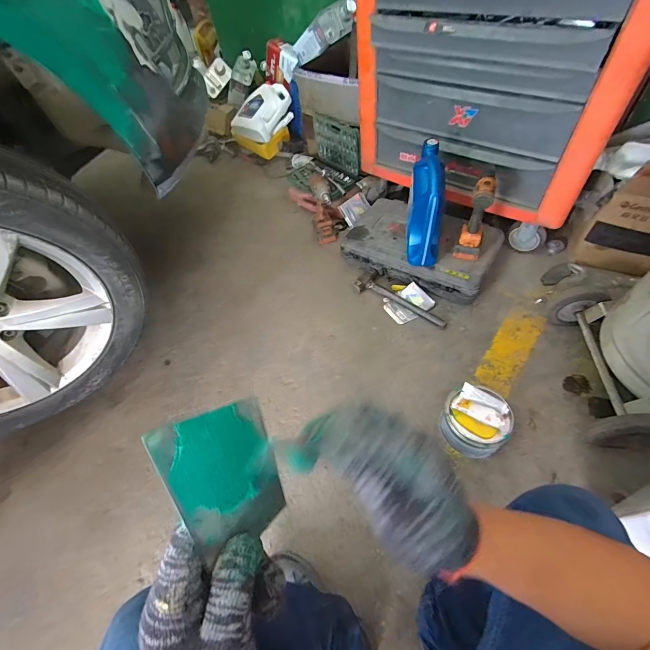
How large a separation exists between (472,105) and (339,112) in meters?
0.516

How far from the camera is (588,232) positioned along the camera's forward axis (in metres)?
1.099

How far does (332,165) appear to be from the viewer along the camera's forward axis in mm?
1469

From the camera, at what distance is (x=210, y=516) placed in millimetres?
222

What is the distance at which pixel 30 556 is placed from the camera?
79.3 cm

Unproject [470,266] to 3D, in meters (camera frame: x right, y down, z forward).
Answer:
(0.462, -0.186, 1.056)

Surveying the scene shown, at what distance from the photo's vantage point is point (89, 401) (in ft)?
3.170

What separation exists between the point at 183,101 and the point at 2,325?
2.050 ft

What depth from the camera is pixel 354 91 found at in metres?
1.166

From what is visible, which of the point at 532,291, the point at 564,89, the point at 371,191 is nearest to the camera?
the point at 564,89

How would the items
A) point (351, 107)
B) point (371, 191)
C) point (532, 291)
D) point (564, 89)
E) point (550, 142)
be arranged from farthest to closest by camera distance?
1. point (371, 191)
2. point (351, 107)
3. point (532, 291)
4. point (550, 142)
5. point (564, 89)

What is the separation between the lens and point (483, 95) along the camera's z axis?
930 millimetres

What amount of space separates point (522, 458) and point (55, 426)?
1214 mm

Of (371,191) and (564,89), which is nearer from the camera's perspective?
(564,89)

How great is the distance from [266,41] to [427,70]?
39.15 inches

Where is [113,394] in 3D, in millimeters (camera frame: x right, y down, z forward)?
(-632, 207, 997)

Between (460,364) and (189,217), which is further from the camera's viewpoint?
(189,217)

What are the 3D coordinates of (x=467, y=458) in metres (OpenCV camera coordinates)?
(0.346, 0.325, 0.809)

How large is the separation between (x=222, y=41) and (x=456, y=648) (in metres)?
2.378

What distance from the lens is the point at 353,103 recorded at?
120.1cm

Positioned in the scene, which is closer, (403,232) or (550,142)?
(550,142)

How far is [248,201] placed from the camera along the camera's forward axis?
62.83 inches

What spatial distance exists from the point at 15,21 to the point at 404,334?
3.362ft
